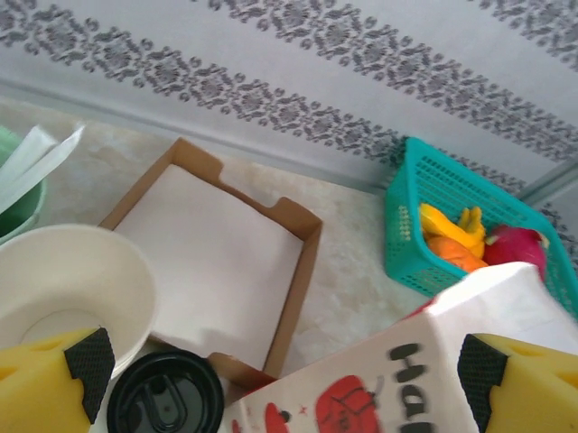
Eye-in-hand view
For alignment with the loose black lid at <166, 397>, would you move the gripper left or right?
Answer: Left for the loose black lid at <166, 397>.
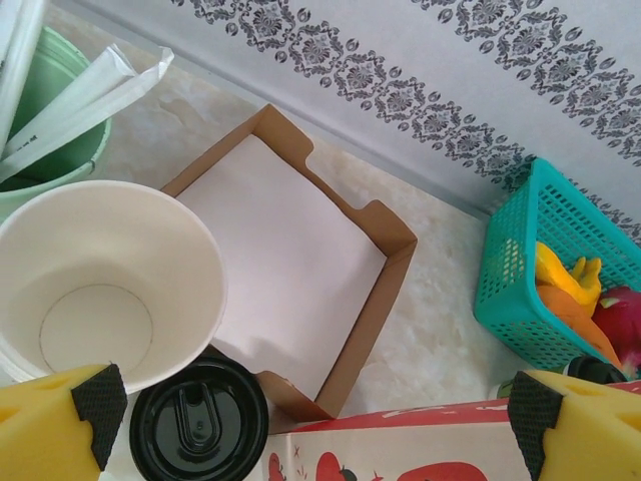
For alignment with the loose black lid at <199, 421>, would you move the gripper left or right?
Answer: Left for the loose black lid at <199, 421>.
